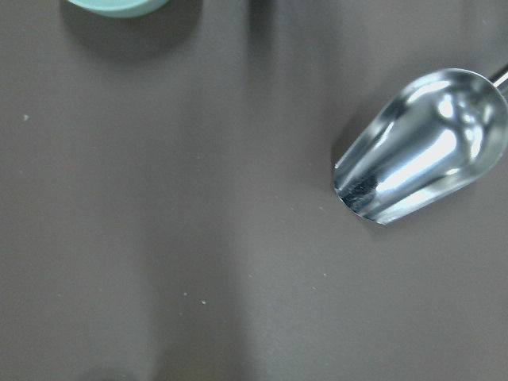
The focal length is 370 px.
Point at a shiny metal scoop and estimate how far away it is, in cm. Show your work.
Pixel: (440, 135)
Opposite edges: (401, 90), (452, 191)
Size in pixels = sqrt((452 - 401)^2 + (191 - 90)^2) = 113 px
Physical size: about 9.6 cm
Depth = focal length * physical size / size in pixels = 370 * 9.6 / 113 = 31.4 cm
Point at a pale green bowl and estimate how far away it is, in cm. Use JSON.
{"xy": [121, 12], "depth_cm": 30.1}
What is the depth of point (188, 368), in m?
0.353
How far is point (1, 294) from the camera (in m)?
0.356
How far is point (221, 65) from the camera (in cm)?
34.1
